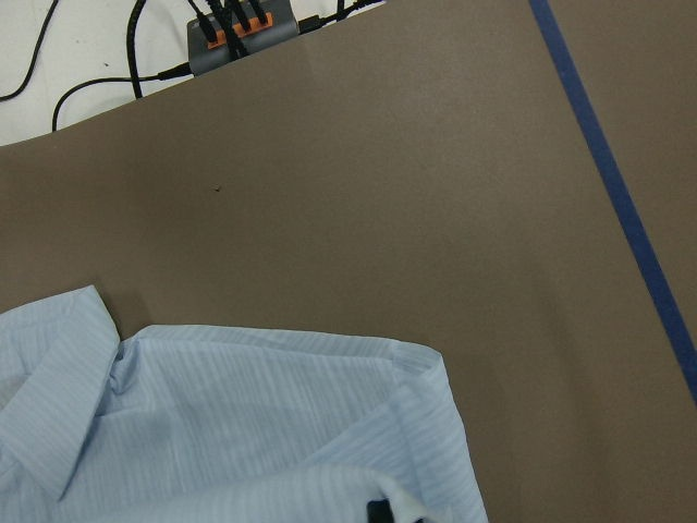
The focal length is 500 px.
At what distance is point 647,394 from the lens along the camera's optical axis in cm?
24.9

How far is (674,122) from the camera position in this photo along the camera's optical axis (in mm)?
271

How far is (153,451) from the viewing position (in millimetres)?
285

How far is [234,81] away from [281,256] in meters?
0.120

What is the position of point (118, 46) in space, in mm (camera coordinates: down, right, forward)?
(-199, -216, 469)

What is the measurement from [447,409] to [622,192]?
0.149 m

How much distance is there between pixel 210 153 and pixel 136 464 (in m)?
0.189

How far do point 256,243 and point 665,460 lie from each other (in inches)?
9.51

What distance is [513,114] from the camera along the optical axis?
288 millimetres

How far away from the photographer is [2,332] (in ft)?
1.035

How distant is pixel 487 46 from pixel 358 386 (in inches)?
8.30

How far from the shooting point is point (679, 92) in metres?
0.274

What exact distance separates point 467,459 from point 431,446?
1.8 cm

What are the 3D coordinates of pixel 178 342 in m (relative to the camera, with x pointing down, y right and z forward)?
(0.048, -0.100, 0.293)

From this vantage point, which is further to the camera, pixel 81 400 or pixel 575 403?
pixel 81 400

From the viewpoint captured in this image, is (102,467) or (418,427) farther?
(102,467)

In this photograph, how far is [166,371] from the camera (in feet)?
0.954

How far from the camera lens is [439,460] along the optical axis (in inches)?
9.69

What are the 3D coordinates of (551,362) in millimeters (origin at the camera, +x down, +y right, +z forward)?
(53, 104, 260)

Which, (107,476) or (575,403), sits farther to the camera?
(107,476)

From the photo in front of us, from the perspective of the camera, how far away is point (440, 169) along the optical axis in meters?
0.289
